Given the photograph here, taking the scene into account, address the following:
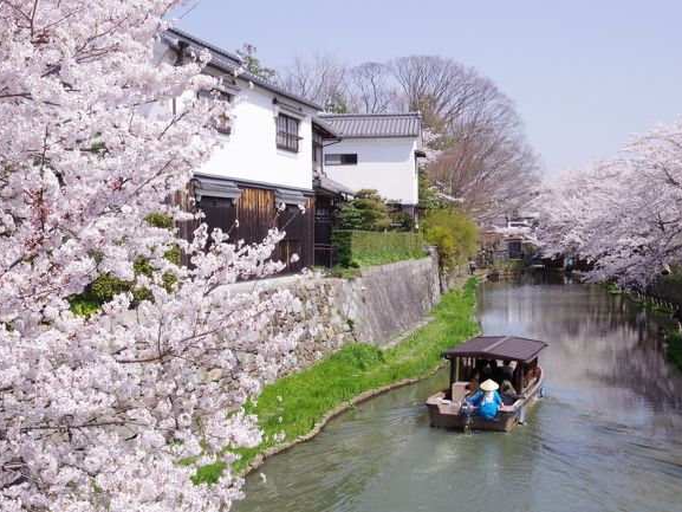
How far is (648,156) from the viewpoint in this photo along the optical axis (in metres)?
22.4

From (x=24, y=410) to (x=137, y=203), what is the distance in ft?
5.86

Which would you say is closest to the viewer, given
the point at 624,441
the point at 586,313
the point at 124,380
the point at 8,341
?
the point at 8,341

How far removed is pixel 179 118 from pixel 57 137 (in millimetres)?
1167

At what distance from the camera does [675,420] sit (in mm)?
16504

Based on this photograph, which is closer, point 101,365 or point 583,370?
point 101,365

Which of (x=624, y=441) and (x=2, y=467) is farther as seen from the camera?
(x=624, y=441)

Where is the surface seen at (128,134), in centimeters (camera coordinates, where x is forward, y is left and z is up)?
(473, 145, 83)

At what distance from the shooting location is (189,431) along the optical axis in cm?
511

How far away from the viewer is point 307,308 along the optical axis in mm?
18685

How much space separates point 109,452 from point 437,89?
5638 centimetres

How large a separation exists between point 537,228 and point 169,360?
211 ft

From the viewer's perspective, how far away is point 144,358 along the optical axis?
5086 mm

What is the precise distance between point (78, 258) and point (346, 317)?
17.3 metres

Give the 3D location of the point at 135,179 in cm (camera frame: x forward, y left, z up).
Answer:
(444, 131, 49)

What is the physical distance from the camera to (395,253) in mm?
30350

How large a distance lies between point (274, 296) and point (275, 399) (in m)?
9.76

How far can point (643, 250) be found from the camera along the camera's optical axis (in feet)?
83.1

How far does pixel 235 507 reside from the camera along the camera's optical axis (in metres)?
10.9

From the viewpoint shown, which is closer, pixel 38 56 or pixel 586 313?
pixel 38 56

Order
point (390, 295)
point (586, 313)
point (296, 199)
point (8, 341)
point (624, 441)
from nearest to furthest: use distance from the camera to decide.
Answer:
1. point (8, 341)
2. point (624, 441)
3. point (296, 199)
4. point (390, 295)
5. point (586, 313)

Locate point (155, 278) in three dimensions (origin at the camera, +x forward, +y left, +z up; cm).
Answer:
(562, 150, -18)

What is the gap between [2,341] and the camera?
3.81m
